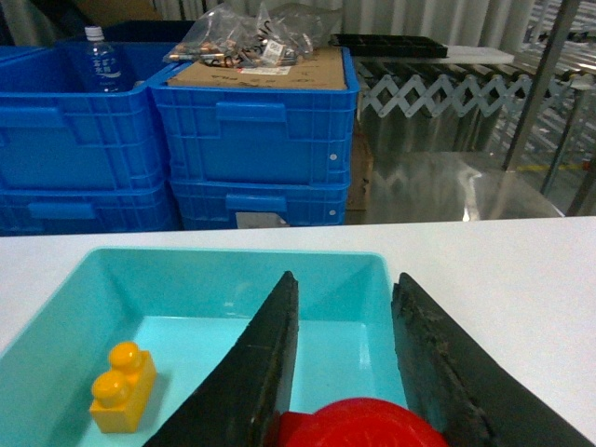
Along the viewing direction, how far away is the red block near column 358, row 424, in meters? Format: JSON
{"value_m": 0.061}

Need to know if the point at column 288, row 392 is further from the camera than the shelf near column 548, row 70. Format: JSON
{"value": false}

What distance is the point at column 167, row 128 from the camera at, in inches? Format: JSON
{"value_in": 23.2}

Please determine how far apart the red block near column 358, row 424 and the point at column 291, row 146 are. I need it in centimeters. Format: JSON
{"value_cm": 56.6}

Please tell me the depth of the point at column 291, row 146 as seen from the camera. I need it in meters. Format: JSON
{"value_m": 0.600}

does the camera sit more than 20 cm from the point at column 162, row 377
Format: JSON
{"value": true}

